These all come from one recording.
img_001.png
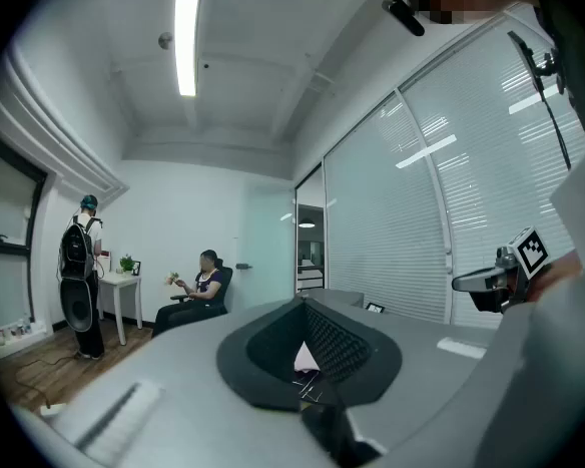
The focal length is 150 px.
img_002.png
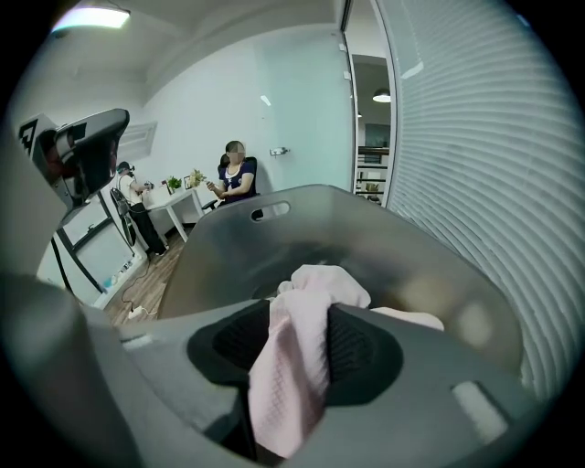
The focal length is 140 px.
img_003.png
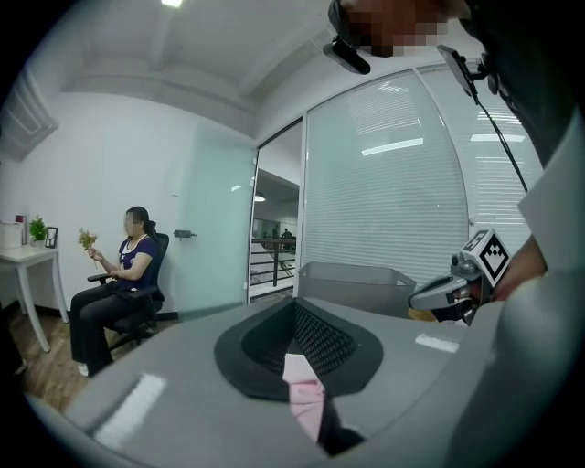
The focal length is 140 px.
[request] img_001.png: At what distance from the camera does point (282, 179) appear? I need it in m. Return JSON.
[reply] {"estimate_m": 2.66}
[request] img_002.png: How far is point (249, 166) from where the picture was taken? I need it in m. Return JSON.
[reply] {"estimate_m": 1.33}
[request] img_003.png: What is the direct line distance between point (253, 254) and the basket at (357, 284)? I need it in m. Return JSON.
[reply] {"estimate_m": 2.17}
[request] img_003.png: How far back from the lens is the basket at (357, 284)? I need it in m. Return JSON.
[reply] {"estimate_m": 0.34}
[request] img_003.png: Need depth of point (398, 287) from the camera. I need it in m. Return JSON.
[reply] {"estimate_m": 0.30}
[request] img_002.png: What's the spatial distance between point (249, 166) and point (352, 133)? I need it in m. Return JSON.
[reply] {"estimate_m": 1.16}
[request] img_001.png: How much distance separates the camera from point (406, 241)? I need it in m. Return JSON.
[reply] {"estimate_m": 0.82}
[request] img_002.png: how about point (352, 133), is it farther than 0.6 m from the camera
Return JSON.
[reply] {"estimate": true}
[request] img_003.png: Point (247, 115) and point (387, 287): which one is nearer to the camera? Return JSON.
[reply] {"estimate": "point (387, 287)"}
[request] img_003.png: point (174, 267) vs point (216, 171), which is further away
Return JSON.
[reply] {"estimate": "point (216, 171)"}
